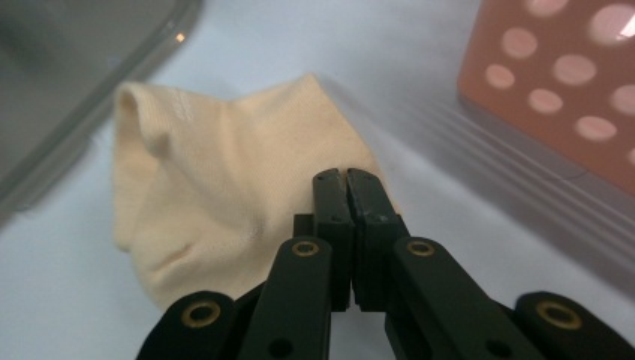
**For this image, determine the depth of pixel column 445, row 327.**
Roughly 0.050m.

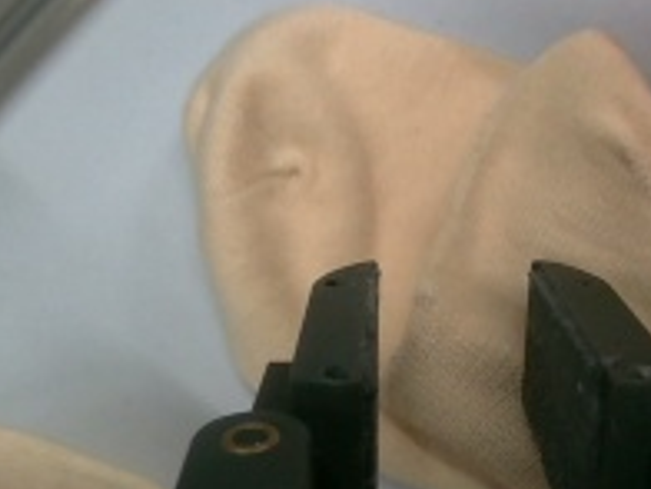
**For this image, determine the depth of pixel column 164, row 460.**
Roughly 0.132m.

